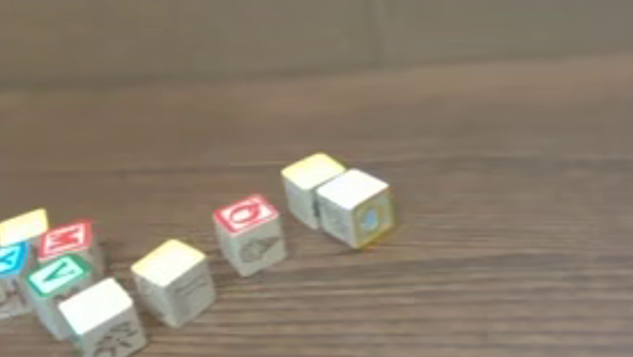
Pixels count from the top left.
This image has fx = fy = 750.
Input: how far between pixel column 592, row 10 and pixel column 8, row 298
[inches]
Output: The distance from pixel column 592, row 10 to pixel column 8, row 298 is 18.0 inches.
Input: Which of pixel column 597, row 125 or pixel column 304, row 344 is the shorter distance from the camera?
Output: Of pixel column 304, row 344 and pixel column 597, row 125, the one nearer the lens is pixel column 304, row 344.
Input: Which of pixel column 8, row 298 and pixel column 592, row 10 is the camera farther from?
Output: Between pixel column 592, row 10 and pixel column 8, row 298, the one that lies farther from the camera is pixel column 592, row 10.
